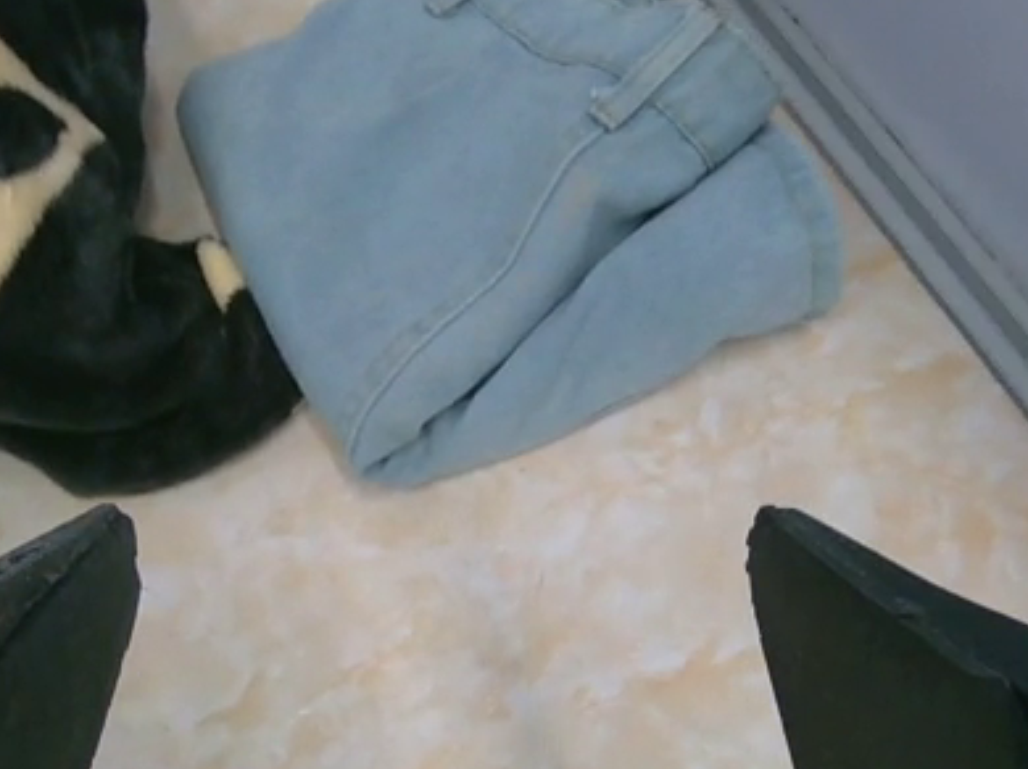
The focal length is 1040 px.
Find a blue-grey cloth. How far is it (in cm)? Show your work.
Location: (507, 190)
Edges: (258, 307), (759, 67)
Size in the image = √((759 − 258)² + (307 − 67)²) = 556 px
True size ≈ 20.4 cm
Depth = focal length × true size / size in the image = 1040 × 20.4 / 556 = 38.2 cm
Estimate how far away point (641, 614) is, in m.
0.343
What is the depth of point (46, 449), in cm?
37.8
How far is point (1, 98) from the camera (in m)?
0.336
